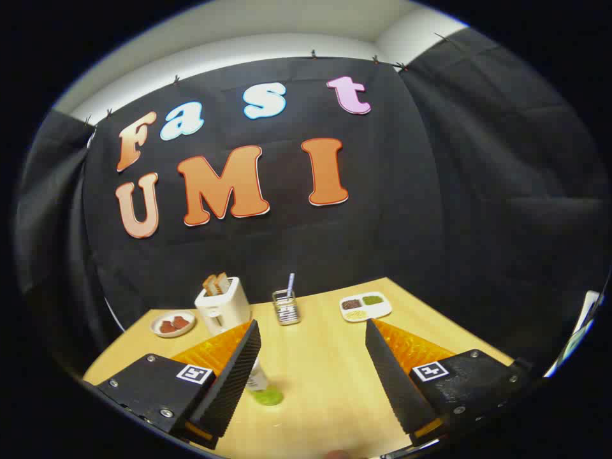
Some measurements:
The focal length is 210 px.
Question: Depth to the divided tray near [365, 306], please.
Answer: That's 54.8 centimeters.

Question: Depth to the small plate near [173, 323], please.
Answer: That's 61.3 centimeters.

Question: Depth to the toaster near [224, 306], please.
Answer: That's 51.3 centimeters.

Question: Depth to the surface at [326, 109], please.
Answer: That's 69.8 centimeters.

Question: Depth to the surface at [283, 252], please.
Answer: That's 76.6 centimeters.

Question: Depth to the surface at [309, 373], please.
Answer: That's 33.4 centimeters.

